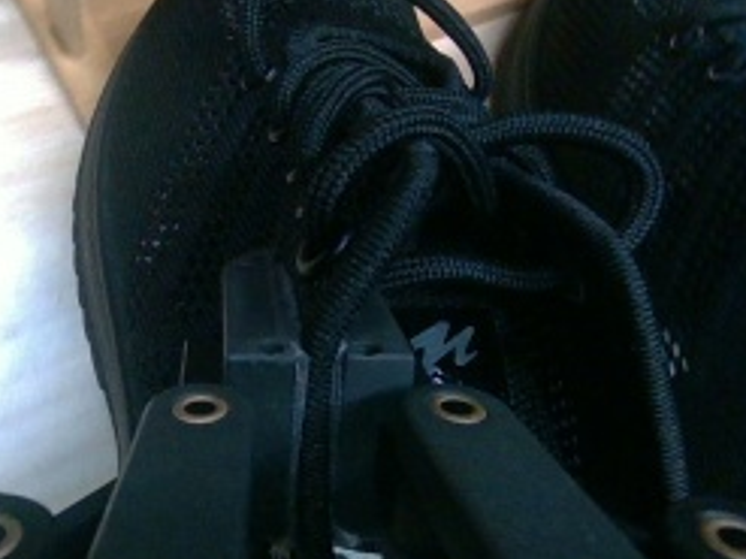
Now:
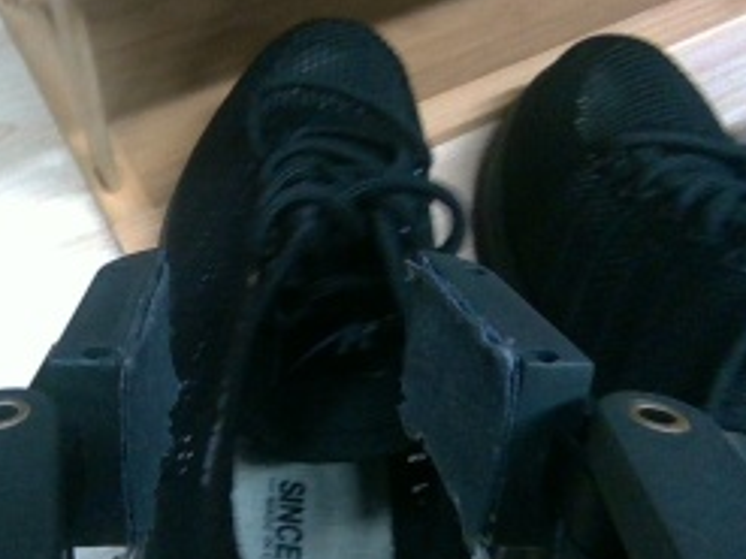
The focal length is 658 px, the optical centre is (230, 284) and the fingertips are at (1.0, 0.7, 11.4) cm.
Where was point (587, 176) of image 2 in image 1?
[655, 59]
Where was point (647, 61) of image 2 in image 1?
out of view
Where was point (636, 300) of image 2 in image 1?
[739, 196]
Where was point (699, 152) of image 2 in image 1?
out of view
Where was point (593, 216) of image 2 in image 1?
[669, 102]
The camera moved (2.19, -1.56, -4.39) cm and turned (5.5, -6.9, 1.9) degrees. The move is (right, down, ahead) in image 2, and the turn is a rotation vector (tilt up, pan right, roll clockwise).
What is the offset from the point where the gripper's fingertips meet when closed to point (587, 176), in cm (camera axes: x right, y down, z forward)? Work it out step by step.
Match in image 1: (655, 59)
Lens distortion: small
With the camera's turn undone = (655, 59) rotated by (-5.5, 6.9, -1.9) degrees = (754, 95)
Shift in x = 754 - 587 = 167 px
Pixels from centre = 754 - 230 = 524 px
Depth = (focal length * move right - pixels from centre * move ahead) / shift = (658 * 2.19 - 524 * (-4.39)) / 167 = (1441.02 - (-2300.36)) / 167 = 3741.38 / 167 = 22.4 cm
Right of the camera = (x - centre x) * depth / focal length = (587 - 230) * 22.4 / 658 = 12.2 cm
Down from the camera = (y - centre y) * depth / focal length = (176 - 284) * 22.4 / 658 = -3.7 cm
From the fingertips = (right, down, depth) - fingertips = (12.2, -3.7, 22.4) - (1.0, 0.7, 11.4) = (11.2, -4.4, 11.0) cm
Is that point where the fingertips would close? no
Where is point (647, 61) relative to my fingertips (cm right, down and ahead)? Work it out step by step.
Match in image 1: out of view, so can't triangulate
Depth ≈ 25.9 cm
Right of the camera ≈ 16.6 cm
Down from the camera ≈ -8.9 cm
From the fingertips = (right, down, depth) - fingertips = (16.6, -8.9, 25.9) - (1.0, 0.7, 11.4) = (15.6, -9.6, 14.5) cm
Is that point where the fingertips would close? no
